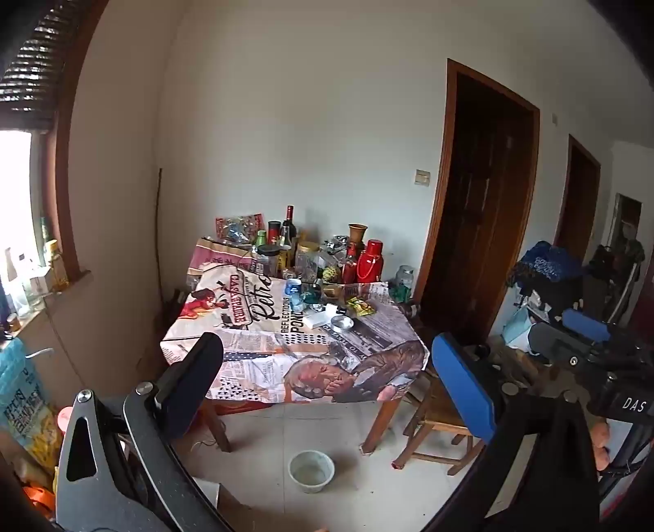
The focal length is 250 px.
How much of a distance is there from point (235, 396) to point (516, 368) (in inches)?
71.74

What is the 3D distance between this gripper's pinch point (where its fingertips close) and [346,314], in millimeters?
720

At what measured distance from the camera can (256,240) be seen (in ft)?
3.95

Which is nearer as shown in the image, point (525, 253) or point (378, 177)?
point (378, 177)

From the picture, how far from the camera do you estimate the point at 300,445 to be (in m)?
0.98

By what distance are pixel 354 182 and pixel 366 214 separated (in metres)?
0.18

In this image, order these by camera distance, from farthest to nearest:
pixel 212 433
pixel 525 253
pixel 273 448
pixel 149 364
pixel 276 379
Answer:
pixel 525 253 → pixel 149 364 → pixel 273 448 → pixel 212 433 → pixel 276 379

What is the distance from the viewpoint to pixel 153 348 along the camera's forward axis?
1100 mm

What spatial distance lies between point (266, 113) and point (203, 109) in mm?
338

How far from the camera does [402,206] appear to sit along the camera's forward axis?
1.28 m

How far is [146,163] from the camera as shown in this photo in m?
0.94

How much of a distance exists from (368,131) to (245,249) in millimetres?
816

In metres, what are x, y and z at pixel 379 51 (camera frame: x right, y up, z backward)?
(0.269, 1.104, -0.939)

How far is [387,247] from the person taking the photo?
1.36 meters

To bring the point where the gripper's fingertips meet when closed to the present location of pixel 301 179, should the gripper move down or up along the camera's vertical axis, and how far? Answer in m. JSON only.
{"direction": "up", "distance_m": 0.447}

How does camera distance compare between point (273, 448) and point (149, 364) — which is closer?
point (273, 448)

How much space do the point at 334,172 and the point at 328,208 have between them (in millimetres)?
185

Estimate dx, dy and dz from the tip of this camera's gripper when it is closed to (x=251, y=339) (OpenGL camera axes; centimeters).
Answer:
(-21.2, -17.5, -52.5)

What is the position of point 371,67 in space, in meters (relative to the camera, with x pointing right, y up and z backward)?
(0.221, 0.995, -0.977)

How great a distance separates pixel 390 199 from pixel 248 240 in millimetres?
759

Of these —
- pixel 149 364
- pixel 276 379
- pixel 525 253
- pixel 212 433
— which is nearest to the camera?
pixel 276 379

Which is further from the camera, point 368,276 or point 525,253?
point 525,253

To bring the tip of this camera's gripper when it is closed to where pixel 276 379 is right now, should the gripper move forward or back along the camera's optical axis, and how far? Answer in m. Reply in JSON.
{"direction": "forward", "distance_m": 0.498}

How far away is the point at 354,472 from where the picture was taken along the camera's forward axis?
33.47 inches

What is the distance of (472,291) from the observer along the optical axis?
190.7 cm

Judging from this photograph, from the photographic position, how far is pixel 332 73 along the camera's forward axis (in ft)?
3.21

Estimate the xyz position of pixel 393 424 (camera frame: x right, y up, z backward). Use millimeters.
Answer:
(355, -869, -1126)
